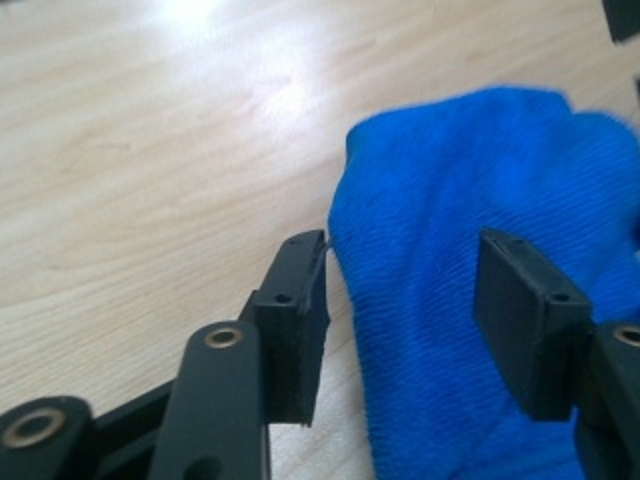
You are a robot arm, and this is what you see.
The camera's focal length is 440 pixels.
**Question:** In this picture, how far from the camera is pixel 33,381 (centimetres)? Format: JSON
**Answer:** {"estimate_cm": 15.7}

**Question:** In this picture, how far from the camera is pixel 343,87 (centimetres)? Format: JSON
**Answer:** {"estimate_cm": 25.9}

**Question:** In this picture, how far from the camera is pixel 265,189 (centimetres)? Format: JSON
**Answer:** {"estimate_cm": 21.0}

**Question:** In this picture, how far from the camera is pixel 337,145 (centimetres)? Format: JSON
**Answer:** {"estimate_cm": 22.8}

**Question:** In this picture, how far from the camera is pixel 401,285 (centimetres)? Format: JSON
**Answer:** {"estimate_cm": 11.7}

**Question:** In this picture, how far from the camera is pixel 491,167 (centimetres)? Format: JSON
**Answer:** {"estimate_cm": 14.9}

